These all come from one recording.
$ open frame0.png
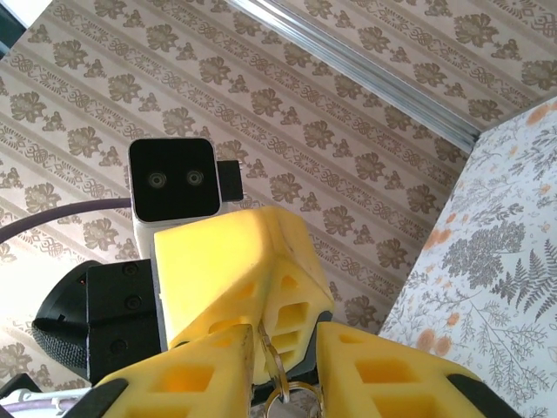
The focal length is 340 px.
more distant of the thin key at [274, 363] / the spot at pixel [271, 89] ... The spot at pixel [271, 89].
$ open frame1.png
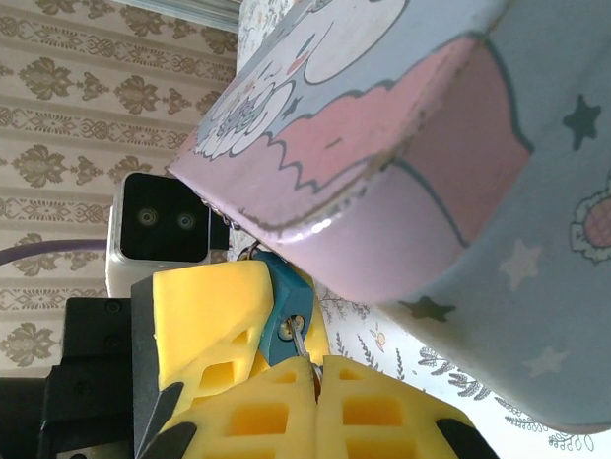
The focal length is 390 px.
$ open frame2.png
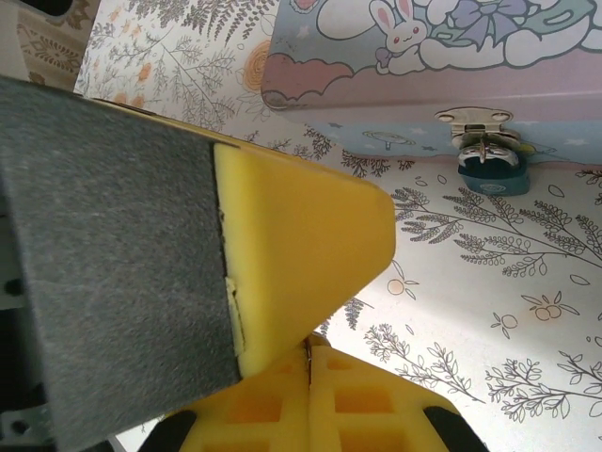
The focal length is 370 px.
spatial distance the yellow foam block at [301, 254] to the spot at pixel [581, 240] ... 5.5 inches.
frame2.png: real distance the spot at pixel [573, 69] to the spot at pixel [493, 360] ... 4.6 inches.
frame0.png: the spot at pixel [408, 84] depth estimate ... 29.6 inches.
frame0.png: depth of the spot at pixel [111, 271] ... 5.6 inches.
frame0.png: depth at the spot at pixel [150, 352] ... 5.3 inches.
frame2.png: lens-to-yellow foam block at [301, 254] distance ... 2.2 inches.
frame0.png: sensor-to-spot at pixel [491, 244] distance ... 18.5 inches.
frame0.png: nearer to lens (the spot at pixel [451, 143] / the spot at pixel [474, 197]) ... The spot at pixel [474, 197].
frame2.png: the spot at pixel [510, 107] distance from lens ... 4.1 inches.
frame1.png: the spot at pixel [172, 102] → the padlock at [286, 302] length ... 27.2 inches.
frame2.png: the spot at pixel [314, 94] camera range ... 5.5 inches.
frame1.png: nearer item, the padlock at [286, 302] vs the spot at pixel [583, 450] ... The padlock at [286, 302].
